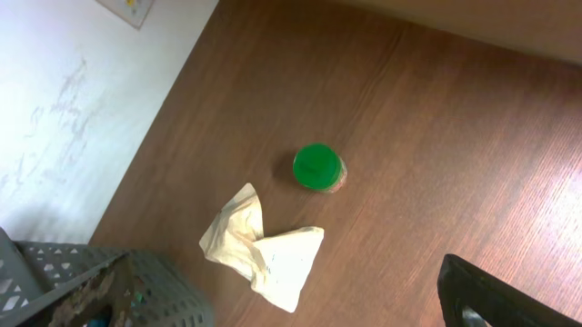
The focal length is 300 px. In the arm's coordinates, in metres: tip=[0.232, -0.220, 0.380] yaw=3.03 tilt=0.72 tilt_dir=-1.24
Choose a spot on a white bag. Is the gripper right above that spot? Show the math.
White bag: at (271, 260)
Going straight down, the gripper lands at: (379, 235)
Gap right in the image ≈ -0.158 m
Gap up in the image ≈ -0.039 m
Image right, in the arm's axes = (cos(yaw), sin(yaw)) = (cos(3.03), sin(3.03)) = (-0.994, 0.111)
Image up, in the arm's axes = (-sin(yaw), cos(yaw)) = (-0.111, -0.994)
Move = gap right × image right + gap up × image up = -0.158 × (-0.994, 0.111) + (-0.039) × (-0.111, -0.994) = (0.161, 0.021) m
Target = tip + move = (0.232, -0.220) + (0.161, 0.021) = (0.393, -0.199) m
Distance to move = √(0.161² + 0.021²) = 0.162 m
Lined up (within 0.02 m)? 0.162 ≥ 0.02, so no
